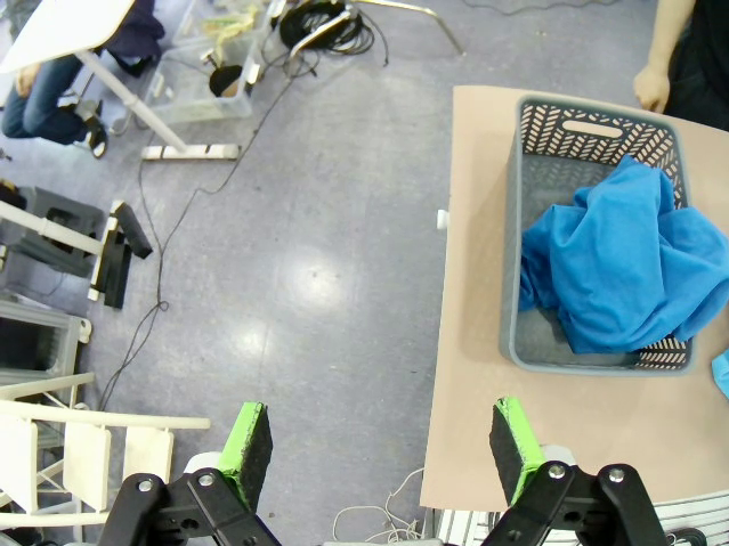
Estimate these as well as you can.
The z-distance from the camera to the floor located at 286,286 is 1.46 meters.
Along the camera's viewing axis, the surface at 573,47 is 1.49 meters out.
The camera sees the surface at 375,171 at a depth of 1.50 meters.
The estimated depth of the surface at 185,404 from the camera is 1.43 meters.
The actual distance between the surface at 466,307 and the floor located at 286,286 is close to 1.04 meters.
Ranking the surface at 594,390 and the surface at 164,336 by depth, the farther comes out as the surface at 164,336.
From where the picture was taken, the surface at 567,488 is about 0.09 meters away.
